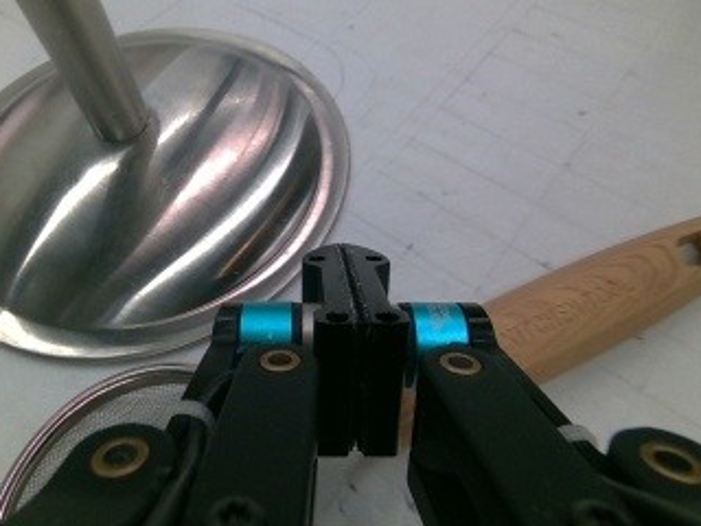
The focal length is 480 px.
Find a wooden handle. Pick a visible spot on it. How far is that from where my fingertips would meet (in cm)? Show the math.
Where the fingertips would meet: at (336, 294), depth ≈ 11.4 cm
Wooden handle: at (581, 310), depth ≈ 12.0 cm
Forward = object depth − fingertip depth = 12.0 − 11.4 = 0.6 cm
Right of the fingertips ≈ 6.3 cm
Down from the fingertips ≈ 0.4 cm
Total distance = √(forward² + right² + down²) = √(0.6² + 6.3² + 0.4²) = 6.3 cm
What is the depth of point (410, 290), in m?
0.142
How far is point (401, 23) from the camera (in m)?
0.204
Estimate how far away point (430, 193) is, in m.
0.159
